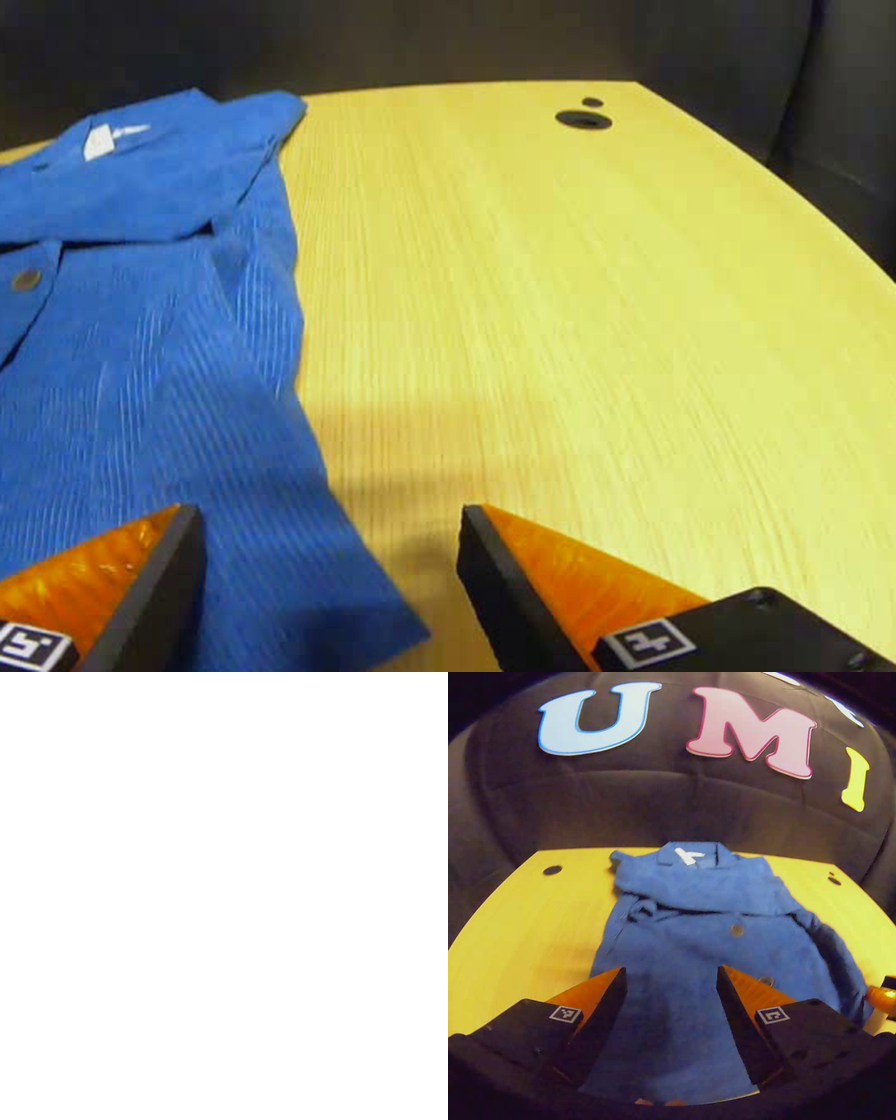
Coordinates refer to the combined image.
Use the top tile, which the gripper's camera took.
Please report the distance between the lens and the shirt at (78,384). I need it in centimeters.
around 20.6 cm
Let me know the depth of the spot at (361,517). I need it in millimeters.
around 181 mm
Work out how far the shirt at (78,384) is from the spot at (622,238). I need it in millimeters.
around 319 mm
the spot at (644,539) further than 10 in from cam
no
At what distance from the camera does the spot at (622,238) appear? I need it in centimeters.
around 31.8 cm
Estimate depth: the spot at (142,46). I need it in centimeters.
around 43.4 cm
